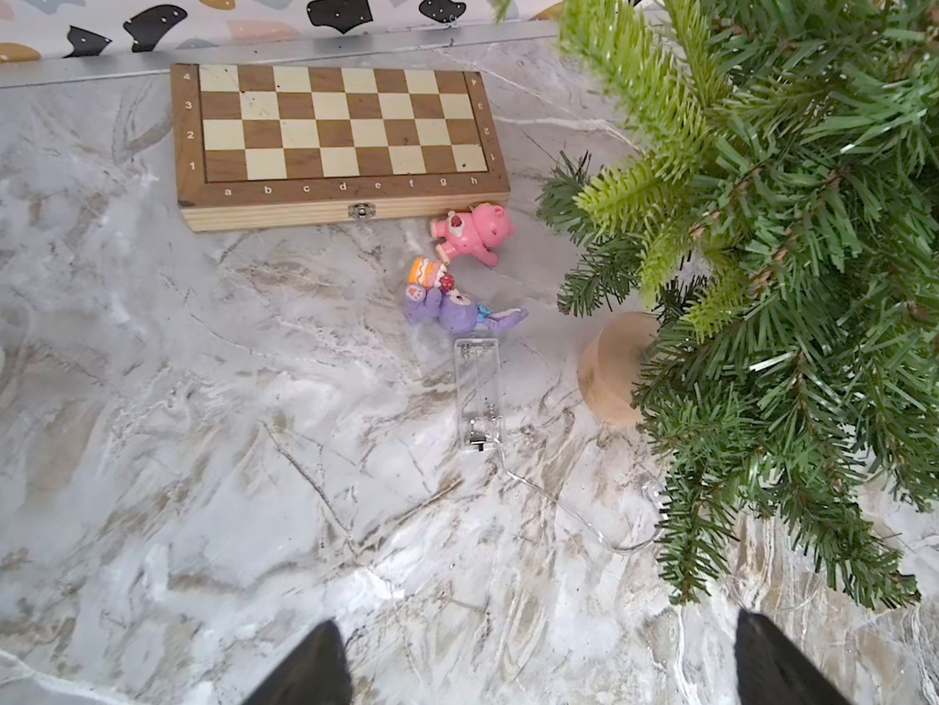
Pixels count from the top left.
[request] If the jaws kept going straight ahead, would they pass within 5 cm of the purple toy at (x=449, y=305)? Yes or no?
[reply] No
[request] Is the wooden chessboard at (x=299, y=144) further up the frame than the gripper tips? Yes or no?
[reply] Yes
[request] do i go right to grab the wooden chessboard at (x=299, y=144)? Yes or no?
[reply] No
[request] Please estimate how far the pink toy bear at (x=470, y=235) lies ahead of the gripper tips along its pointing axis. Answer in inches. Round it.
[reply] About 14 in
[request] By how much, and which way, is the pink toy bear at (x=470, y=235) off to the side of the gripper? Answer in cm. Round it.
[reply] Left 6 cm
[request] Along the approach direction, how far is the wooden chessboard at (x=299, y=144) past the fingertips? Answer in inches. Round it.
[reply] About 14 in
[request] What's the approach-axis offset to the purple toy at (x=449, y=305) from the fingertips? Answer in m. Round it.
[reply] About 0.29 m
